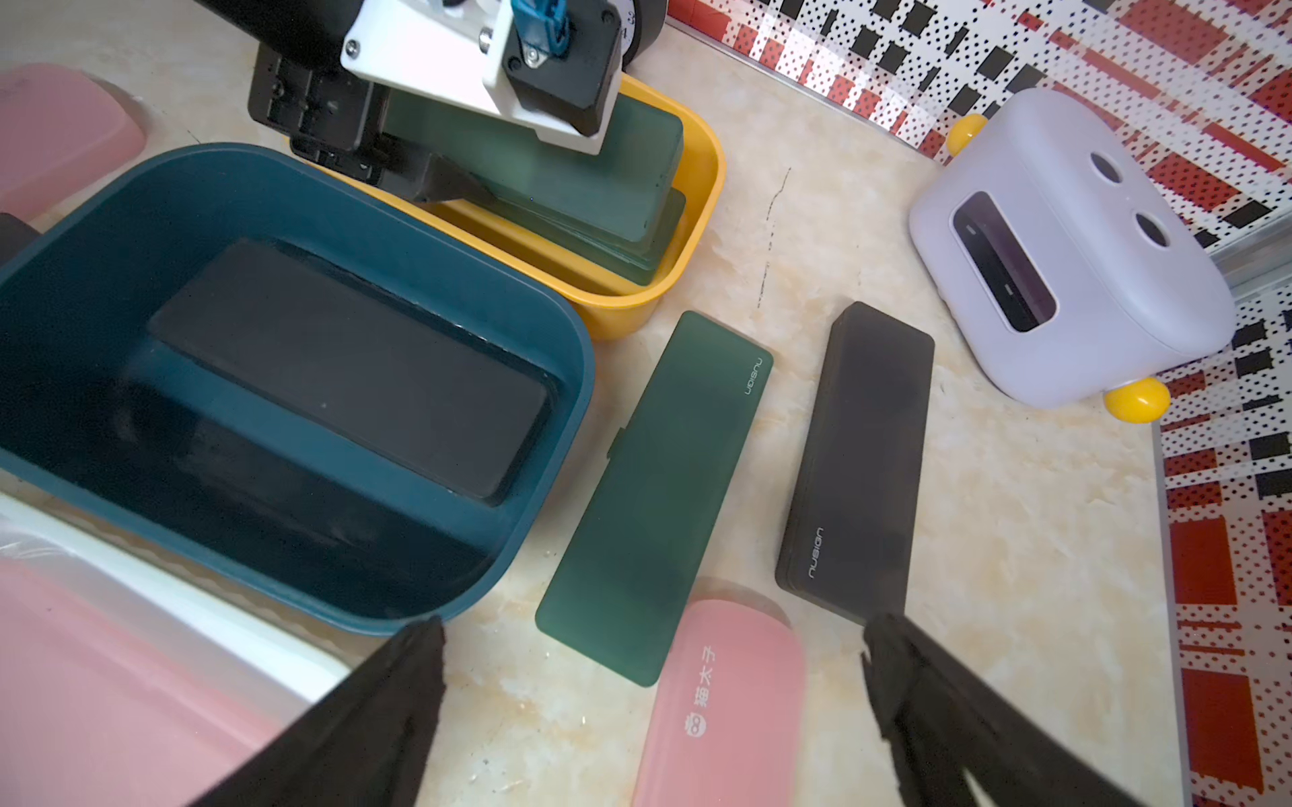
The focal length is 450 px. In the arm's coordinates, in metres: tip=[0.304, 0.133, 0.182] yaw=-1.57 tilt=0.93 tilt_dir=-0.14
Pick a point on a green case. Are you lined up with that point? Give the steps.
Green case: pixel (616, 595)
Spot straight below the gripper: (595, 640)
Offset right in the image ~ 0.010 m
Offset up in the image ~ 0.020 m
Image right, in the arm's axes = (cos(yaw), sin(yaw)) = (cos(-1.57), sin(-1.57)) = (0.001, -1.000)
Image up, in the arm's axes = (-sin(yaw), cos(yaw)) = (1.000, 0.001)
Move = offset right * image right + offset up * image up = 0.010 * (0.001, -1.000) + 0.020 * (1.000, 0.001) = (0.020, -0.010) m
Target = tip + move = (0.304, 0.133) + (0.020, -0.010) = (0.324, 0.123) m
Distance to move = sqrt(0.020**2 + (-0.010)**2) = 0.022 m
Lined up (within 0.02 m)? 0.022 >= 0.02, so no
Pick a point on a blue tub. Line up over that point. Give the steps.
Blue tub: pixel (128, 430)
Spot straight below the gripper: (595, 640)
Offset right in the image ~ -0.245 m
Offset up in the image ~ 0.087 m
Image right, in the arm's axes = (cos(yaw), sin(yaw)) = (cos(-1.57), sin(-1.57)) = (0.001, -1.000)
Image up, in the arm's axes = (-sin(yaw), cos(yaw)) = (1.000, 0.001)
Move = offset right * image right + offset up * image up = -0.245 * (0.001, -1.000) + 0.087 * (1.000, 0.001) = (0.087, 0.245) m
Target = tip + move = (0.304, 0.133) + (0.087, 0.245) = (0.391, 0.378) m
Distance to move = sqrt(0.087**2 + 0.245**2) = 0.260 m
Lined up before moving (within 0.02 m)? 0.260 >= 0.02, so no
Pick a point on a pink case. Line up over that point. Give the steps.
Pink case: pixel (720, 752)
Spot straight below the gripper: (595, 640)
Offset right in the image ~ 0.067 m
Offset up in the image ~ -0.047 m
Image right, in the arm's axes = (cos(yaw), sin(yaw)) = (cos(-1.57), sin(-1.57)) = (0.001, -1.000)
Image up, in the arm's axes = (-sin(yaw), cos(yaw)) = (1.000, 0.001)
Move = offset right * image right + offset up * image up = 0.067 * (0.001, -1.000) + (-0.047) * (1.000, 0.001) = (-0.047, -0.067) m
Target = tip + move = (0.304, 0.133) + (-0.047, -0.067) = (0.257, 0.066) m
Distance to move = sqrt((-0.047)**2 + (-0.067)**2) = 0.082 m
Lined up before moving (within 0.02 m)? 0.082 >= 0.02, so no
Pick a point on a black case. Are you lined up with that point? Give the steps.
Black case: pixel (850, 528)
Spot straight below the gripper: (595, 640)
Offset right in the image ~ 0.149 m
Offset up in the image ~ 0.058 m
Image right, in the arm's axes = (cos(yaw), sin(yaw)) = (cos(-1.57), sin(-1.57)) = (0.001, -1.000)
Image up, in the arm's axes = (-sin(yaw), cos(yaw)) = (1.000, 0.001)
Move = offset right * image right + offset up * image up = 0.149 * (0.001, -1.000) + 0.058 * (1.000, 0.001) = (0.058, -0.149) m
Target = tip + move = (0.304, 0.133) + (0.058, -0.149) = (0.362, -0.016) m
Distance to move = sqrt(0.058**2 + (-0.149)**2) = 0.160 m
Lined up (within 0.02 m)? 0.160 >= 0.02, so no
